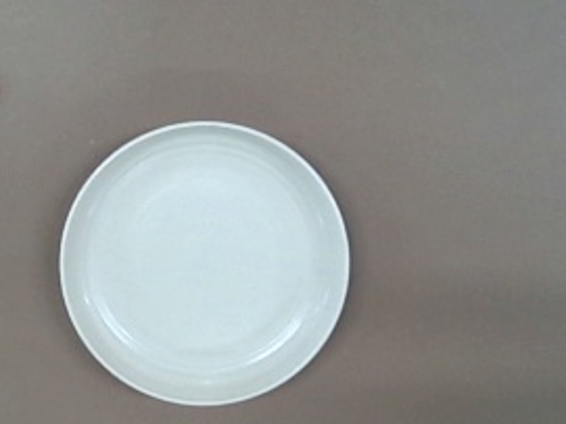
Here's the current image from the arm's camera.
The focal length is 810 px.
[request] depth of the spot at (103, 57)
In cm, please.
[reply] 55.1 centimetres
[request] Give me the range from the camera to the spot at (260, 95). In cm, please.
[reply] 56.4 centimetres
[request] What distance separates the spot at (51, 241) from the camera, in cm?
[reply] 56.3 centimetres
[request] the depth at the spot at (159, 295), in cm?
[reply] 57.2 centimetres
